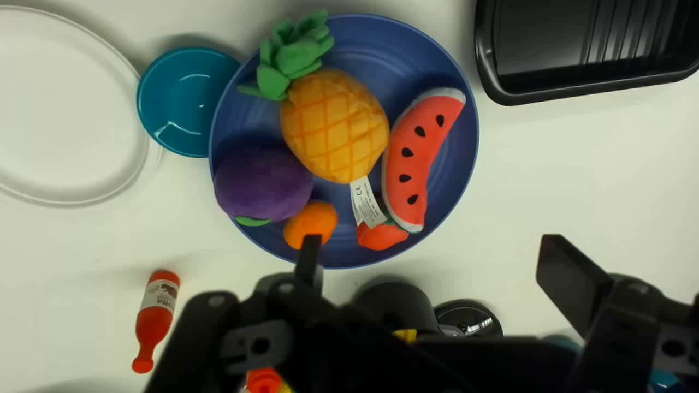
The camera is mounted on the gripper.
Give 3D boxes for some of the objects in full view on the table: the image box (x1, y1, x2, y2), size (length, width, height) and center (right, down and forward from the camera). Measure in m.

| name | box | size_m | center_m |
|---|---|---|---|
| blue plate | [137, 47, 240, 158] | [0.095, 0.064, 0.021] | [-0.141, -0.085, 0.343] |

